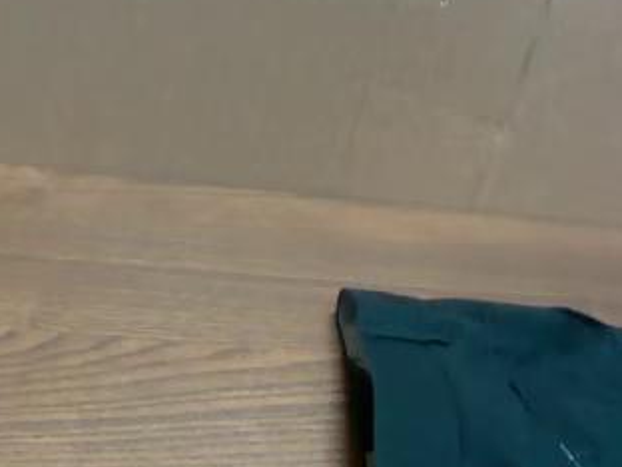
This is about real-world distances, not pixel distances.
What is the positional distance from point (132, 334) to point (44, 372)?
65 millimetres

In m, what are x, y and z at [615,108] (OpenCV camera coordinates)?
(0.289, -0.120, 0.700)

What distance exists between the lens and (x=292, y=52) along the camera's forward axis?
590 millimetres

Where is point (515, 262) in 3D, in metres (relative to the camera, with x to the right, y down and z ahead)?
(0.177, 0.027, 0.617)

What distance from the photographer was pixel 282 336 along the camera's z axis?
0.427m

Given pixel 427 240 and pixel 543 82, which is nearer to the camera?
pixel 427 240

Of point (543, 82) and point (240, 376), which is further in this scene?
point (543, 82)

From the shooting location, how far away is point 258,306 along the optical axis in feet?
1.484

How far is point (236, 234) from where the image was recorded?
544mm

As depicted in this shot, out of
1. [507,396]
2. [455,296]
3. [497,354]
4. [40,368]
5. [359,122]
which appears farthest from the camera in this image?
[359,122]

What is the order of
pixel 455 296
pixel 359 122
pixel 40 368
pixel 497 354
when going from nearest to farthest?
pixel 40 368, pixel 497 354, pixel 455 296, pixel 359 122

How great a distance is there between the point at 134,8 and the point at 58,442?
378 millimetres

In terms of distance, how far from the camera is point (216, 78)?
0.582 m

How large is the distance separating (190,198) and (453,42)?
0.904 feet

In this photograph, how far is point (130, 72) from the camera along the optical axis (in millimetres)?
558

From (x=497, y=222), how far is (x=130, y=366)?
44.7cm

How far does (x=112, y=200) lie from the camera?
1.790 ft

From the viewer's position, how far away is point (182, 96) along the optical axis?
0.581m

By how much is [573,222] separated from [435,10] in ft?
0.919

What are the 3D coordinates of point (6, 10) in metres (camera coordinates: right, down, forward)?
(-0.251, -0.185, 0.509)

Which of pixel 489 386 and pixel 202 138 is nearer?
pixel 489 386

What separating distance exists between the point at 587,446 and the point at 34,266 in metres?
0.348

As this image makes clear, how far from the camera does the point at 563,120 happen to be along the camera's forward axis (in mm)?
692
